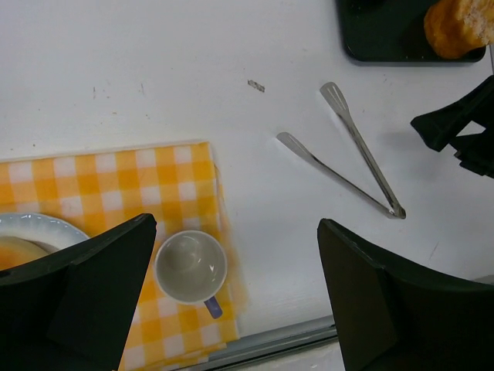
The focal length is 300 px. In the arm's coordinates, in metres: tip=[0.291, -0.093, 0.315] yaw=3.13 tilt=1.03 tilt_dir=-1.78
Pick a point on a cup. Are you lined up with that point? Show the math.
Cup: pixel (191, 264)
Going straight down, the gripper lands at: (179, 222)
Gap right in the image ≈ 0.014 m
Gap up in the image ≈ -0.054 m
Image right, in the arm's axes = (cos(yaw), sin(yaw)) = (cos(3.13), sin(3.13)) = (-1.000, 0.012)
Image up, in the arm's axes = (-sin(yaw), cos(yaw)) = (-0.012, -1.000)
Move = gap right * image right + gap up * image up = 0.014 * (-1.000, 0.012) + (-0.054) * (-0.012, -1.000) = (-0.013, 0.054) m
New position = tip + move = (0.291, -0.093) + (-0.013, 0.054) = (0.278, -0.039) m
Distance to move = sqrt((-0.013)^2 + 0.054^2) = 0.056 m
Lined up (within 0.02 m)? 0.056 >= 0.02, so no
